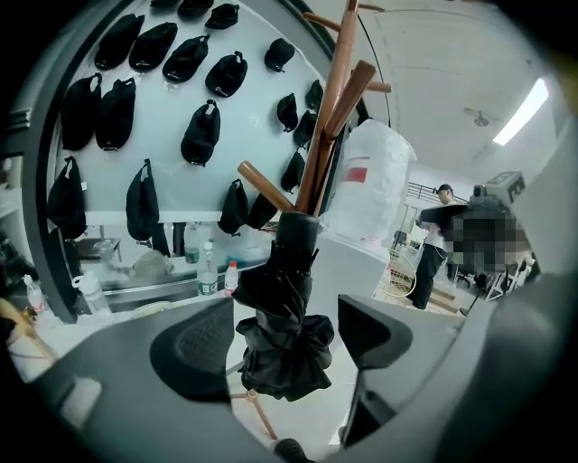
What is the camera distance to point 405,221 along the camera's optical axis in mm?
1789

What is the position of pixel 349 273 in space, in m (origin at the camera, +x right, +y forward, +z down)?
(0.213, 0.456, 0.155)

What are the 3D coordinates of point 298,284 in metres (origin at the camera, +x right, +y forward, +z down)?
(0.007, 0.107, 0.044)

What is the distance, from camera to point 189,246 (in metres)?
0.670

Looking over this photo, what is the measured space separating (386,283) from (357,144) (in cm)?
156.1

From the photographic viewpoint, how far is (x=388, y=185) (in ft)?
1.351

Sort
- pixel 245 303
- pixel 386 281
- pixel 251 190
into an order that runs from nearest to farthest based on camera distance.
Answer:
pixel 245 303 → pixel 251 190 → pixel 386 281

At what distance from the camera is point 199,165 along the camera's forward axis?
18.07 inches

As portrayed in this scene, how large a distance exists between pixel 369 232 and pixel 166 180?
0.813 m

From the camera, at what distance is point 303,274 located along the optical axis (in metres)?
0.110

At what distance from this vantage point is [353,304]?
6.7 cm

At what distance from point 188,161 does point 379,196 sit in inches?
29.10

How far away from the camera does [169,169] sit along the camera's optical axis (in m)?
0.397

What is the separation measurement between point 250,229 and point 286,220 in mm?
801

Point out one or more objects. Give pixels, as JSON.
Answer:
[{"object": "person", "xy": [434, 250]}, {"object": "umbrella", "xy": [282, 340]}]

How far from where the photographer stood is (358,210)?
0.474m

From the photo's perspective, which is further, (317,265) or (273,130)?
(273,130)

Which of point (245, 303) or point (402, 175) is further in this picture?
point (402, 175)
